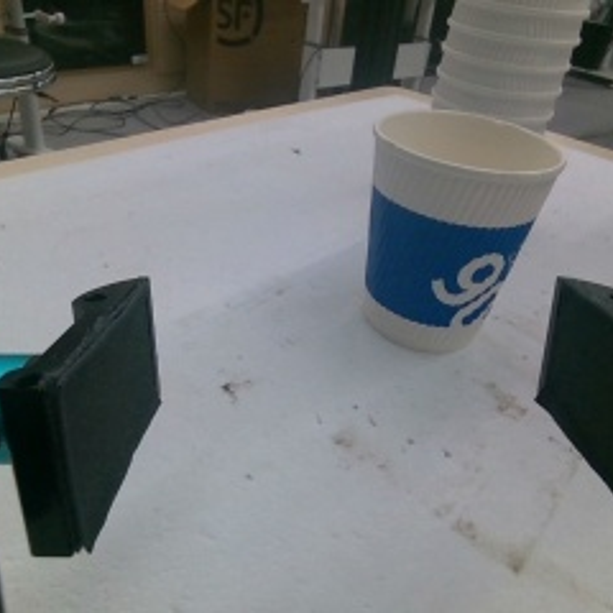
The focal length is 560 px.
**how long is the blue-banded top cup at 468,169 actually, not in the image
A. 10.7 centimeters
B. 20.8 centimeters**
A

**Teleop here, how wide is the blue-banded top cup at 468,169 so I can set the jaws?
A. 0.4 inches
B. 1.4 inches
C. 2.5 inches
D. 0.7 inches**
C

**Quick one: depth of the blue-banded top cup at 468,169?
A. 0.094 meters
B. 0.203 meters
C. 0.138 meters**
B

